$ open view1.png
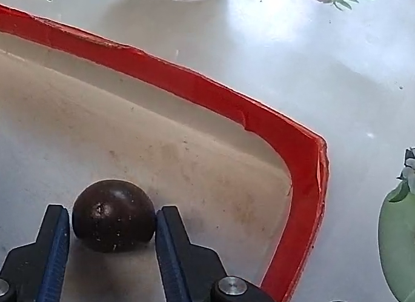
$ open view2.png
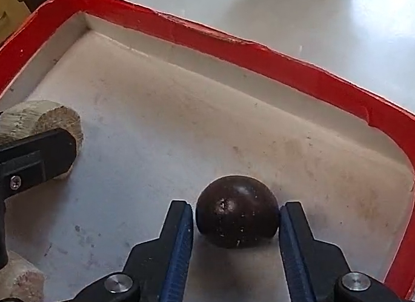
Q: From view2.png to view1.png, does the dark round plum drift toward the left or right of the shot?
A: Left
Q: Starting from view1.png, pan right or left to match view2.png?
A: Left
